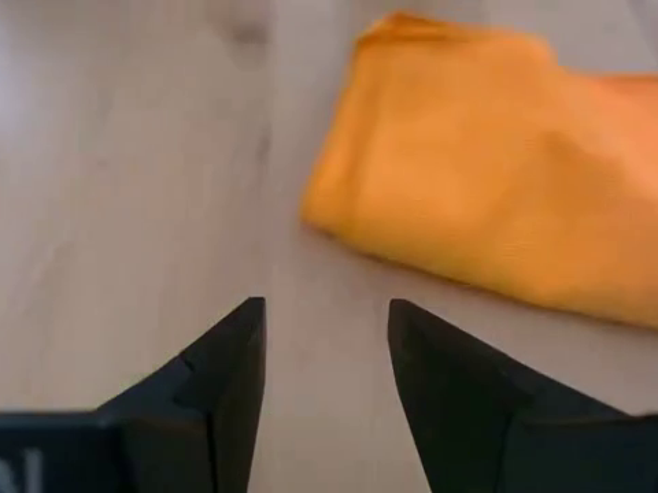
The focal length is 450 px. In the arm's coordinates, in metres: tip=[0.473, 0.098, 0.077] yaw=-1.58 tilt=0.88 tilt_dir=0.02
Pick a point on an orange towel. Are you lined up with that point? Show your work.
Orange towel: at (528, 177)
Where the gripper would land if it went straight down: (329, 393)
Gap right in the picture ≈ 0.092 m
Gap up in the picture ≈ 0.089 m
Picture right, in the arm's axes = (cos(yaw), sin(yaw)) = (cos(-1.58), sin(-1.58)) = (-0.009, -1.000)
Picture up, in the arm's axes = (-sin(yaw), cos(yaw)) = (1.000, -0.009)
Move = gap right × picture right + gap up × picture up = 0.092 × (-0.009, -1.000) + 0.089 × (1.000, -0.009) = (0.088, -0.093) m
New position = tip + move = (0.473, 0.098) + (0.088, -0.093) = (0.561, 0.005) m
Length of the move = √(0.088² + (-0.093)²) = 0.128 m
Lined up (within 0.02 m)? 0.128 ≥ 0.02, so no
